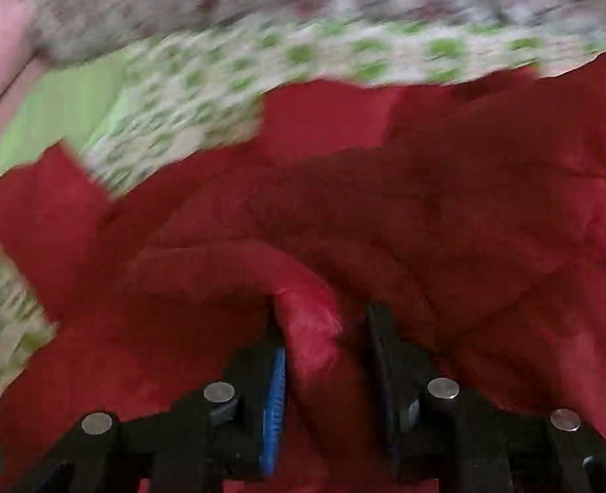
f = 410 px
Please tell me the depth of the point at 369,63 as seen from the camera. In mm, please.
The camera is 389 mm from the point at 369,63.
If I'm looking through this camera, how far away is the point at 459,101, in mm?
Maybe 286 mm.
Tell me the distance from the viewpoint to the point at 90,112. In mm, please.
Maybe 585 mm.
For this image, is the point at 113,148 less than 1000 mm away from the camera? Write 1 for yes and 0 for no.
1
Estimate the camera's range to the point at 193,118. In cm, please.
Looks like 48.0 cm.
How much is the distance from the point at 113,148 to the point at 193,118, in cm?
It comes to 13.5 cm.
